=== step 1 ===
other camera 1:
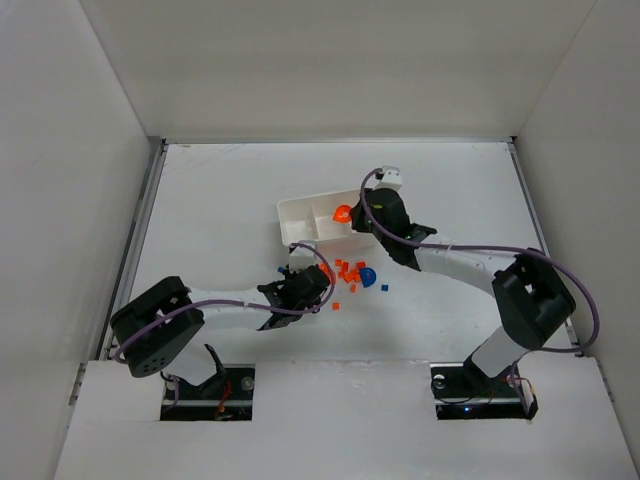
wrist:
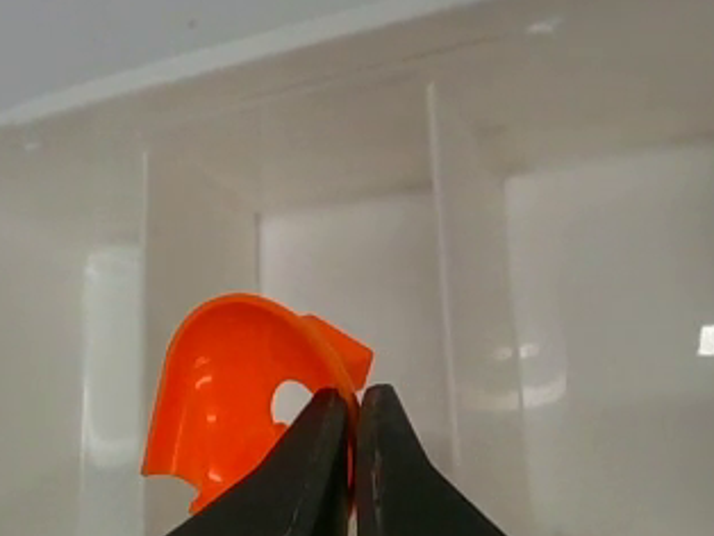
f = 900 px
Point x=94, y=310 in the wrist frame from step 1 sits 337 millimetres from the camera.
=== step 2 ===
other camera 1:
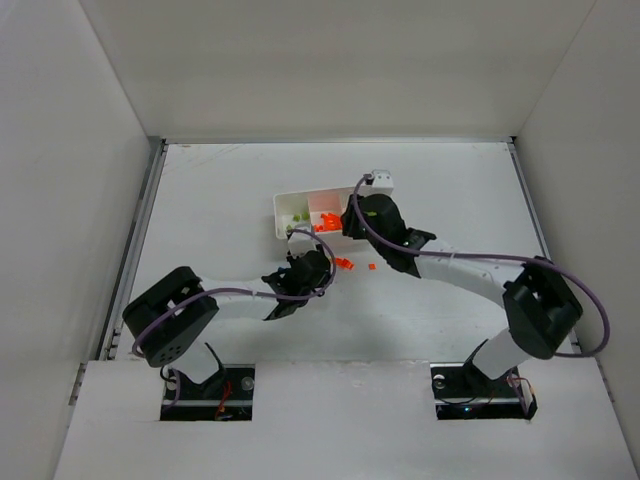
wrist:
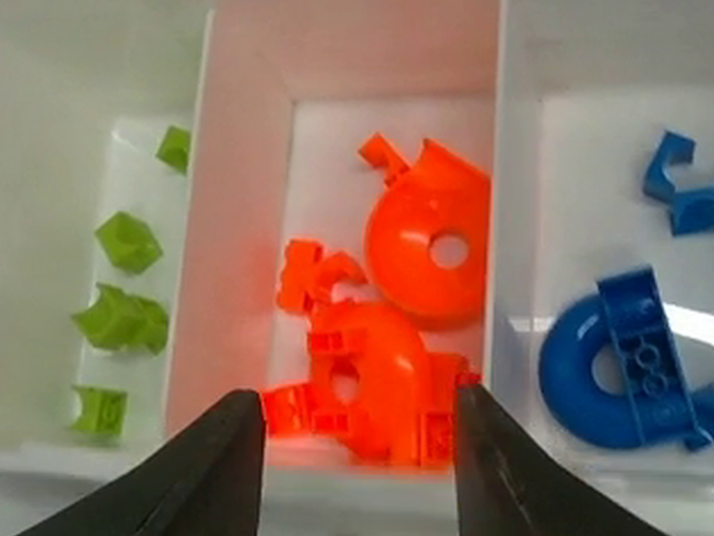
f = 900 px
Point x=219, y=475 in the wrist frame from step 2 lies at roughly 109 millimetres from the camera.
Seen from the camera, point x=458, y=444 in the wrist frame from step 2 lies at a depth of 130 millimetres.
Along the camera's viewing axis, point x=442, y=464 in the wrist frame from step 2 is 249 millimetres out.
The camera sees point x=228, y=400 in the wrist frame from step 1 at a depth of 163 millimetres.
